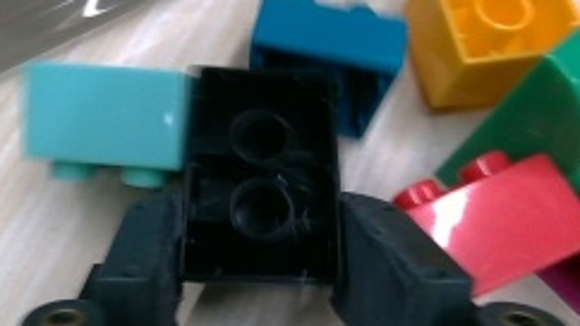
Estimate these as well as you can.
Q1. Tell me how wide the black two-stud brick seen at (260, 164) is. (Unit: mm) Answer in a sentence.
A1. I'd put it at 28 mm.

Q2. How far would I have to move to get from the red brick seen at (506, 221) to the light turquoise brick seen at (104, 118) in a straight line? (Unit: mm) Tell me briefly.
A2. Just about 78 mm.

